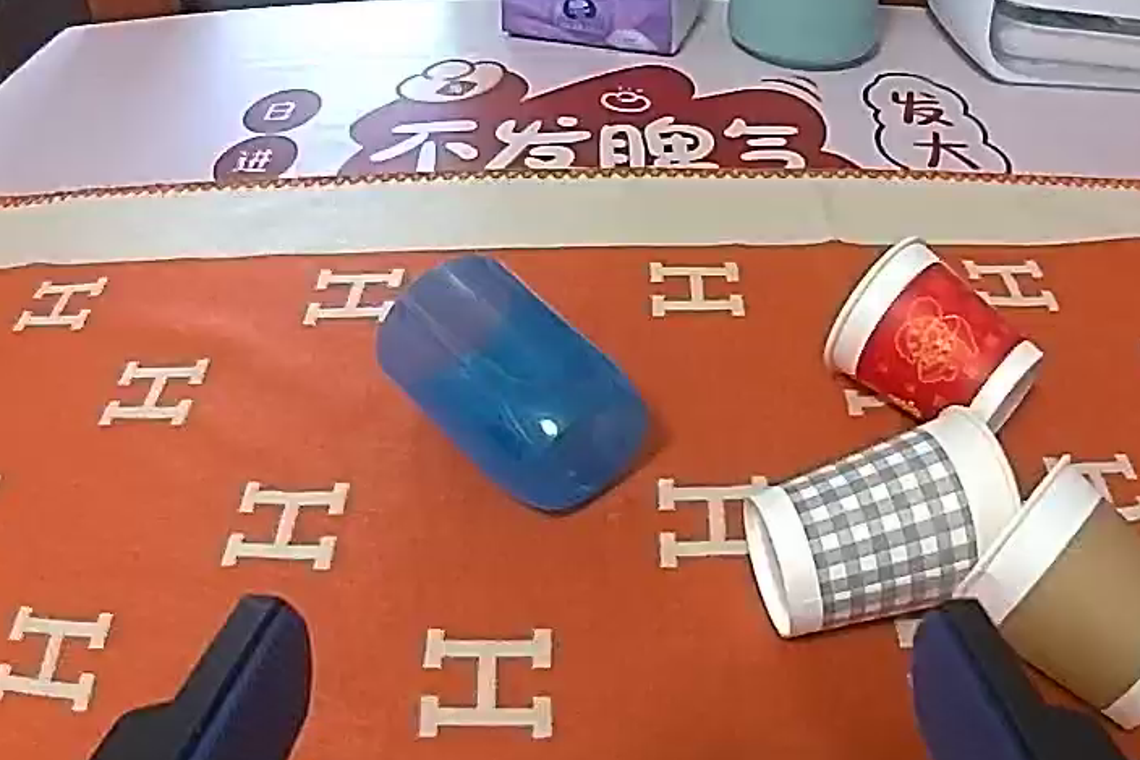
(1) If someone pokes the left side of the blue cup at (x=501, y=373) from the camera's perspective, does it slide closer or farther with respect to the red cup at (x=915, y=336)?
Solution: closer
(2) If the items were listed from top to bottom as they appear in the image, would the blue cup at (x=501, y=373) come before the brown cup at (x=1077, y=592)?
Solution: yes
(3) If the box drawn around the blue cup at (x=501, y=373) is expanded until it covers the brown cup at (x=1077, y=592) too, which vertical edge of the box stays where it was, the left or right one?
Solution: left
